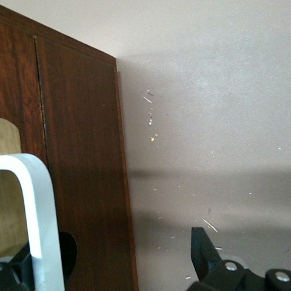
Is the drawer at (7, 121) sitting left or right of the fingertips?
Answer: Left.
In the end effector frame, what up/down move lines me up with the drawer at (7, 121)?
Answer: 8.0 centimetres up.
